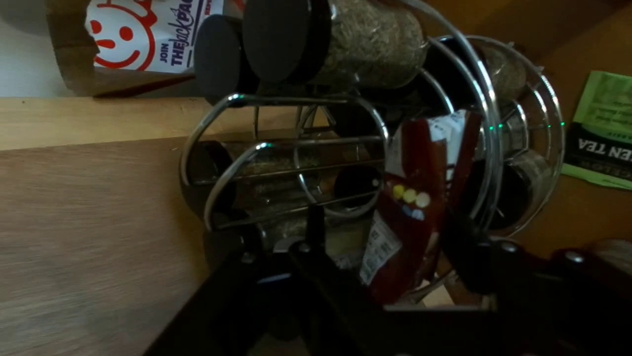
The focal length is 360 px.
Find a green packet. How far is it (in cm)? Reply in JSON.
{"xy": [598, 158], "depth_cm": 26.5}
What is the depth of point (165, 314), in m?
0.23
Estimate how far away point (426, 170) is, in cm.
14.4
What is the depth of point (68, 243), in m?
0.21
